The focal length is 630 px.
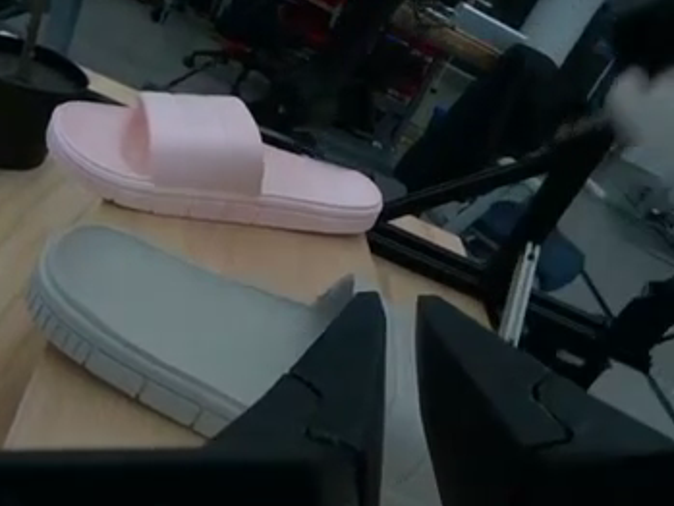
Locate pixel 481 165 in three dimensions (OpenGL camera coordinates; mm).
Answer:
(522, 318, -2239)

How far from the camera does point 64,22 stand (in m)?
2.361

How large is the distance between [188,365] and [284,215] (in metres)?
0.191

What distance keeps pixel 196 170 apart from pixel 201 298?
11.7 centimetres

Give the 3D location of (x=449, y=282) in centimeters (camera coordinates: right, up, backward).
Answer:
(15.9, -4.2, -88.9)

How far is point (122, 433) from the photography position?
0.258 m

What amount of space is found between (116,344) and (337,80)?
0.532m

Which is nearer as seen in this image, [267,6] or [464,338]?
[464,338]

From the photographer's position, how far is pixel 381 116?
3571 mm

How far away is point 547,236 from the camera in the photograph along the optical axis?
33.21 inches

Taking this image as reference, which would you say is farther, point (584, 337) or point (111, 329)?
point (584, 337)

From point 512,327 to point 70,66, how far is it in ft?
2.027

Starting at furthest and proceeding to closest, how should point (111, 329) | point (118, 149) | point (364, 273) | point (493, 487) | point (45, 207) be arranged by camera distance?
point (45, 207)
point (364, 273)
point (118, 149)
point (111, 329)
point (493, 487)

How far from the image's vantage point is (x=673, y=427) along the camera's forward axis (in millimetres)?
3097

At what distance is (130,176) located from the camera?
1.245 feet

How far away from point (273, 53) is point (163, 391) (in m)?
4.393

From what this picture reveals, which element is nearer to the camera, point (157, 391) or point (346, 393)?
point (346, 393)

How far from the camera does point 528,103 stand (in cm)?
223.0

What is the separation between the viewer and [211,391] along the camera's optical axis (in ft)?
0.877

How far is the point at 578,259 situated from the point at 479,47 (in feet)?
3.125

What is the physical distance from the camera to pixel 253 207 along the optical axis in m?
0.428

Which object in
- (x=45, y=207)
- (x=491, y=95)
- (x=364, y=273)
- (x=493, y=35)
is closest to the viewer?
(x=364, y=273)

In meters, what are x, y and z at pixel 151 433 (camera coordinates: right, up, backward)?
(-0.077, -0.075, -0.264)
